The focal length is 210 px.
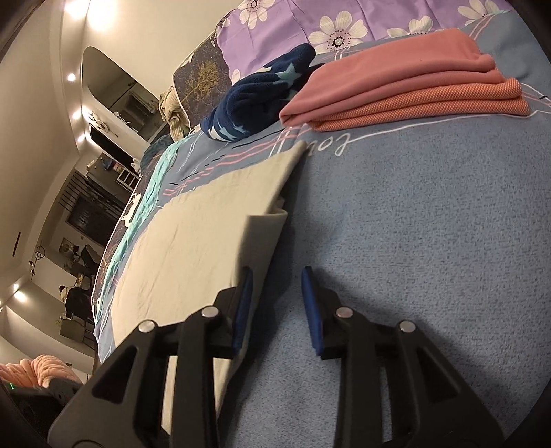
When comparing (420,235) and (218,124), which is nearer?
(420,235)

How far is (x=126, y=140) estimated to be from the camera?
2.639 metres

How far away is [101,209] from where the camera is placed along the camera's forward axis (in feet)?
11.614

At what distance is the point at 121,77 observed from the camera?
2.474 metres

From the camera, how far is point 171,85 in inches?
49.36

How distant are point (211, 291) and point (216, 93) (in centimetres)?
117.8

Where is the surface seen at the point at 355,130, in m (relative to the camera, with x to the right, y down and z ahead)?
(0.065, -0.073, 0.156)

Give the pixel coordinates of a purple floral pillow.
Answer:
[311, 24]

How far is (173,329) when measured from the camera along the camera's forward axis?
70mm

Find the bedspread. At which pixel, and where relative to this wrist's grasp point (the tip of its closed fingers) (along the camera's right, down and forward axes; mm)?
[431, 241], offset (69, -26, -53)

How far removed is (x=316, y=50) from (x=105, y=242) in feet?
16.794

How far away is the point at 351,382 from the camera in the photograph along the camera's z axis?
4.4 centimetres

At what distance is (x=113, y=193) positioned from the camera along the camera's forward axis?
366.0 cm

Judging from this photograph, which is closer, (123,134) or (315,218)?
(315,218)

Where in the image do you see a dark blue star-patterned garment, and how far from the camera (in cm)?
(255,103), 28.5 cm

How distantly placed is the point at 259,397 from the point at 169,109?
160.3 cm

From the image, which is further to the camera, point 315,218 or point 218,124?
point 218,124

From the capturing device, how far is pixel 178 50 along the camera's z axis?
99.2 cm

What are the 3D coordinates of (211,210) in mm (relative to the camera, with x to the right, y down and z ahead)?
(-75, -9, 238)

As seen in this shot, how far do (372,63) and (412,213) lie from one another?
0.138m
